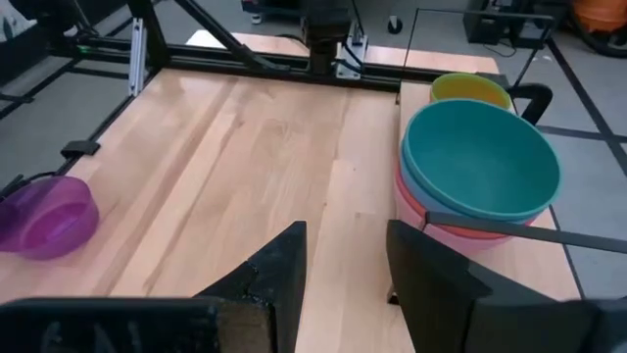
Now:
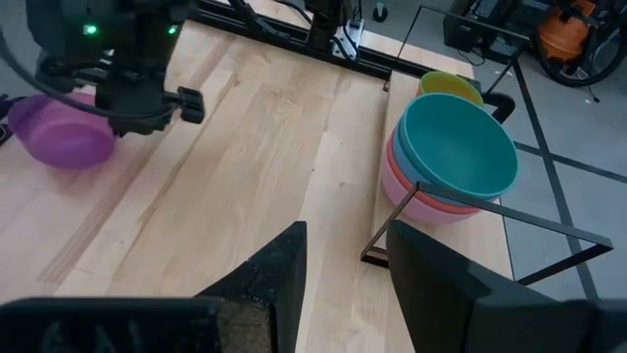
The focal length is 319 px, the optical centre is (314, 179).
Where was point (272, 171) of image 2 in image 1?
[281, 211]
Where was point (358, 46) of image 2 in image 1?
[362, 63]
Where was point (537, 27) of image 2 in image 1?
[569, 3]
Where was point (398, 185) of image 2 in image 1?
[411, 212]
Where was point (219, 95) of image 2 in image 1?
[223, 140]
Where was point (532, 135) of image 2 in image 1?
[588, 119]
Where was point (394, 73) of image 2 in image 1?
[403, 83]
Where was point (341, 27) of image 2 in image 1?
[343, 48]
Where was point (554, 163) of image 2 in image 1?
[622, 145]
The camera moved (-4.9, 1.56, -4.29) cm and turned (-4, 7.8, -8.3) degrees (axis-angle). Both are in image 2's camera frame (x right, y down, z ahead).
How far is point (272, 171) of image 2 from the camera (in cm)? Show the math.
Match in image 1: (281, 211)
Lens distortion: small
With the camera's turn undone = (281, 211) rotated by (4, -7.8, 8.3) degrees = (234, 181)
Shift in x = 234 - 272 = -38 px
Pixels from centre = 234 - 314 = -80 px
Depth = (focal length × move right - pixels from centre × move ahead) / shift = (319 × (-4.9) - (-80) × (-4.29)) / (-38) = (-1563.1 - 343.2) / (-38) = -1906.3 / (-38) = 50.2 cm
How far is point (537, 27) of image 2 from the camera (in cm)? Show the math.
Match in image 1: (569, 3)
Lens distortion: small
With the camera's turn undone = (569, 3) rotated by (4, -7.8, 8.3) degrees = (534, 26)
Shift in x = 534 - 537 = -3 px, too small to triangulate
Depth by eye ≈ 257.1 cm
